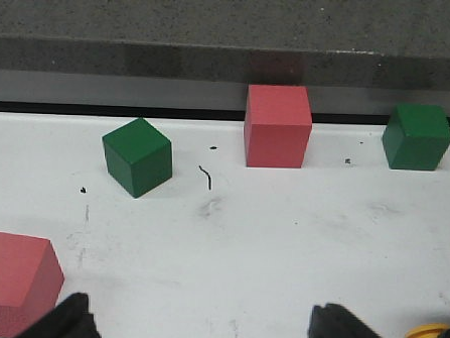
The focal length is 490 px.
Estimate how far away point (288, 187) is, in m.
0.501
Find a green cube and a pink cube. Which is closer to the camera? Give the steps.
Green cube: at (136, 148), depth ≈ 45.6 cm
Pink cube: at (6, 279), depth ≈ 35.4 cm
Compare the depths: 35.4 < 45.6
Answer: pink cube
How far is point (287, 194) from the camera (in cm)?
49.6
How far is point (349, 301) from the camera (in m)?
0.425
